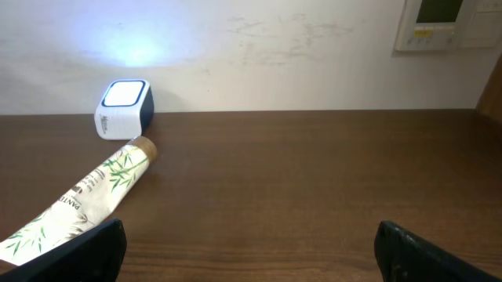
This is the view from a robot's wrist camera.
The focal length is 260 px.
the white barcode scanner at [124, 110], width
A rough figure will do. Use a full sentence.
The real-world width of the white barcode scanner at [124, 110] is close to 11 cm.
Of the tube at [82, 207] and the white barcode scanner at [124, 110], which sits deeper in the scene? Use a full sentence.
Of the tube at [82, 207] and the white barcode scanner at [124, 110], the one farther from the camera is the white barcode scanner.
